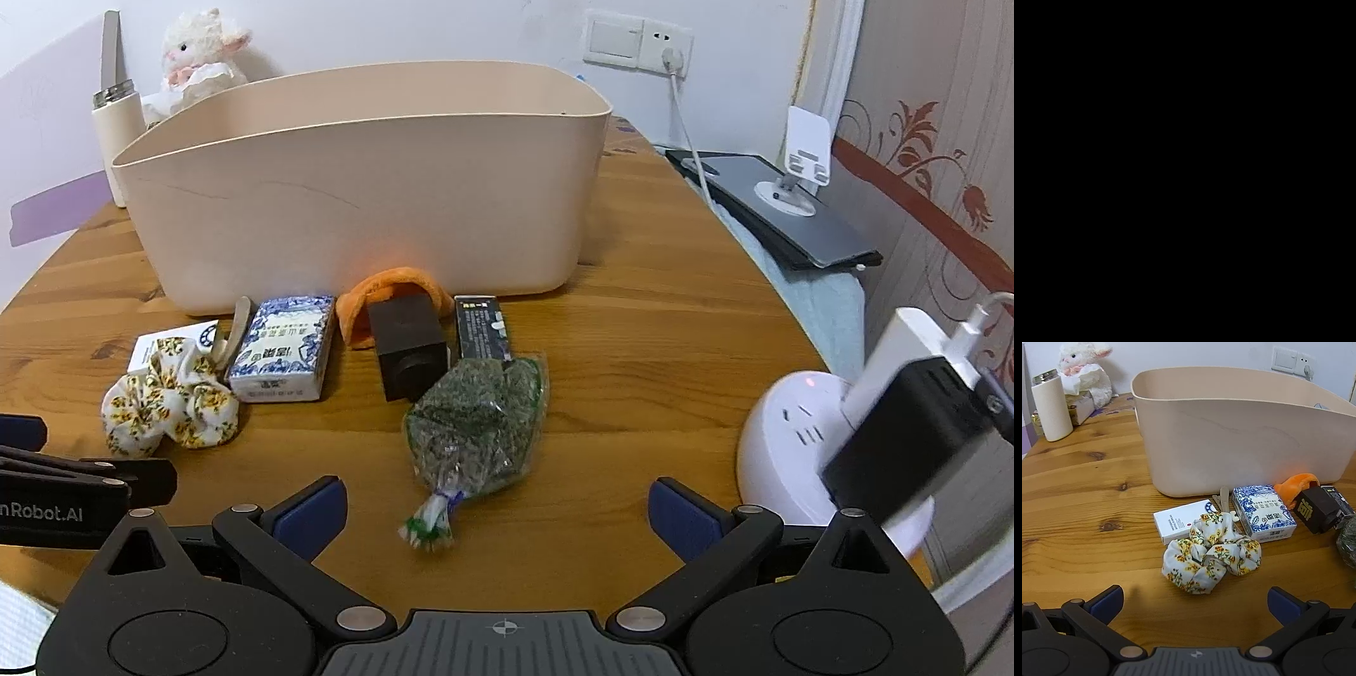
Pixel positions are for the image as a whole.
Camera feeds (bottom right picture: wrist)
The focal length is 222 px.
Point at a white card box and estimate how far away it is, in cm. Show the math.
Position in the image: (1178, 522)
Endpoints: (1157, 529), (1215, 508)
Size in the image = sqrt((1215 - 1157)**2 + (529 - 508)**2) = 62 px
Actual size ~ 6.2 cm
Distance = focal length * actual size / size in the image = 222 * 6.2 / 62 = 22.2 cm
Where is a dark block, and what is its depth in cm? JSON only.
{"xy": [1317, 510], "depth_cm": 20.7}
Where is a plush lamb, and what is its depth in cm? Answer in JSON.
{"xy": [1084, 372], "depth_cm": 38.0}
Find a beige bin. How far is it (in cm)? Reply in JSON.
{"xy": [1234, 439], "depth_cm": 18.7}
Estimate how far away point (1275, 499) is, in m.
0.220
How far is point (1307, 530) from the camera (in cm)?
22.6
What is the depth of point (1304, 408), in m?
0.162
